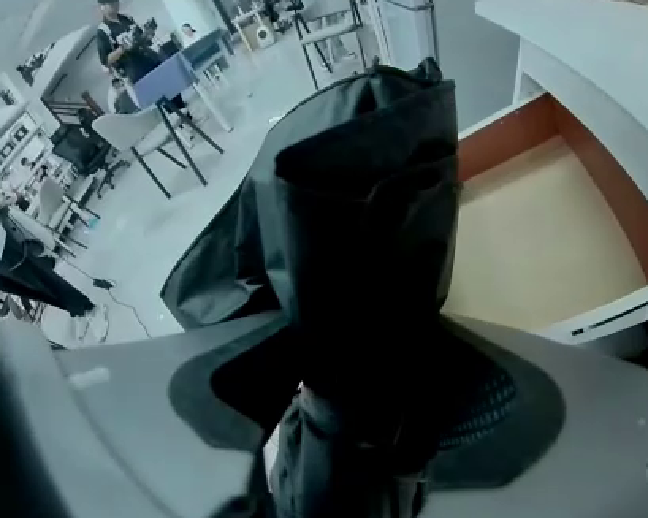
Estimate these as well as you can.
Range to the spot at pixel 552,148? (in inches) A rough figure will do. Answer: 10 in
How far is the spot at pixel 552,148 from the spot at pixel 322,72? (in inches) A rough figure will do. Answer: 92 in
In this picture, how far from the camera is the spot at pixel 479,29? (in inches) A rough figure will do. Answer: 14 in
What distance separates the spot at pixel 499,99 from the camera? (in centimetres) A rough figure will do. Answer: 52 cm
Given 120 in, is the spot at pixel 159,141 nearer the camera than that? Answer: yes
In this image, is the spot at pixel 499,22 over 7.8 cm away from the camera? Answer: yes
